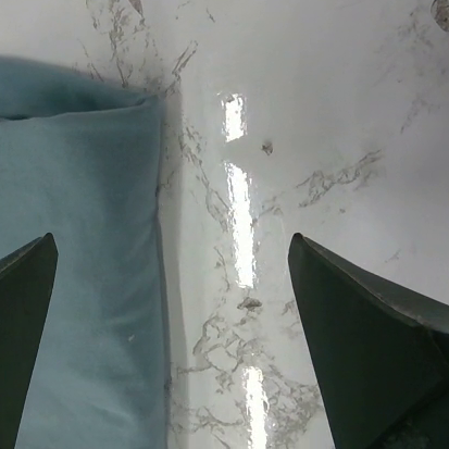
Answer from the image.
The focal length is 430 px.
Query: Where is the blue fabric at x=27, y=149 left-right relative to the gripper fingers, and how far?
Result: The left/right displacement of the blue fabric at x=27, y=149 relative to the tool tip is 71 millimeters to the left.
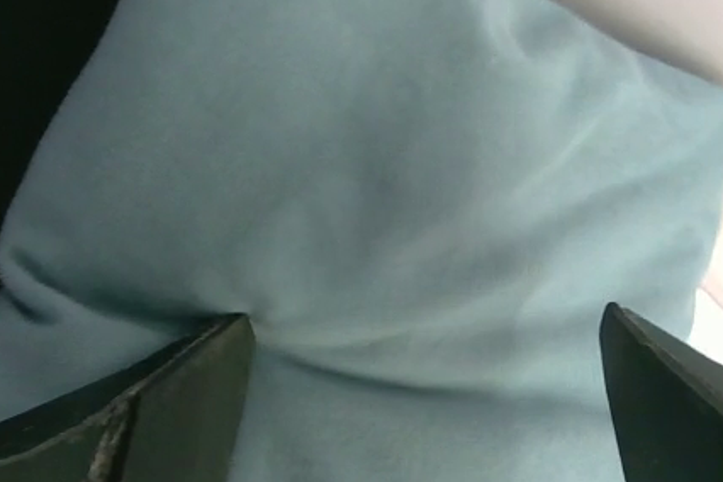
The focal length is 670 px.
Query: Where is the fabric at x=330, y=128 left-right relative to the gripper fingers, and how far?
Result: The left/right displacement of the fabric at x=330, y=128 relative to the tool tip is 20 millimeters to the left.
